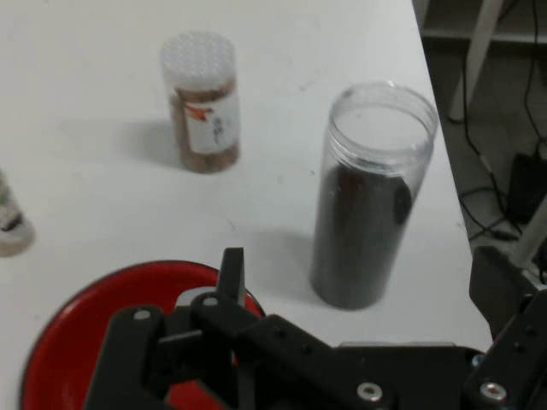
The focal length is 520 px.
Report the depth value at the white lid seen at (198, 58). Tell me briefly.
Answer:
The white lid seen at (198, 58) sits 43 cm from the camera.
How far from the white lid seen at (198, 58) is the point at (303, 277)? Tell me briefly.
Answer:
The distance from the point at (303, 277) to the white lid seen at (198, 58) is 20 cm.
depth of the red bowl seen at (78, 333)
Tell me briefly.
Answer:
From the viewpoint of this photo, the red bowl seen at (78, 333) is 35 cm away.
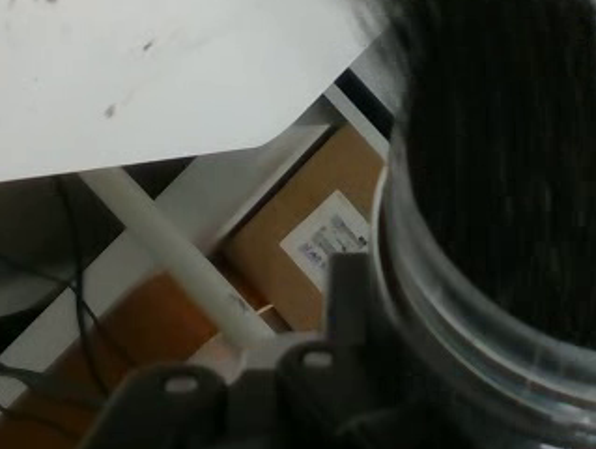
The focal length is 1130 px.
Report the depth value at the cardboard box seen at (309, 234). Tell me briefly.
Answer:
The cardboard box seen at (309, 234) sits 138 cm from the camera.
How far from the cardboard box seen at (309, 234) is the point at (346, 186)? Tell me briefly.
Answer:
The distance from the point at (346, 186) to the cardboard box seen at (309, 234) is 8 cm.
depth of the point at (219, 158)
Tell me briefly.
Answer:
From the viewpoint of this photo, the point at (219, 158) is 122 cm away.
